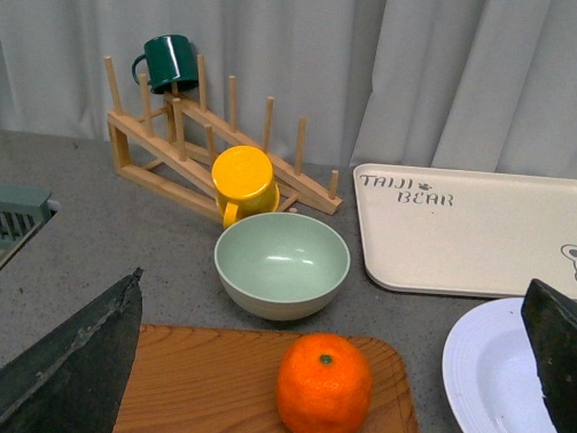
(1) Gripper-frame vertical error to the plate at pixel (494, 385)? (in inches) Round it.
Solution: 10in down
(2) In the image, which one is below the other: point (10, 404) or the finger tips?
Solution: point (10, 404)
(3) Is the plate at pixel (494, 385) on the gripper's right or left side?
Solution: right
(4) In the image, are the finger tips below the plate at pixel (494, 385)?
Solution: no
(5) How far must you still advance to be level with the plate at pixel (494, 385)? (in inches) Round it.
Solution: 7in
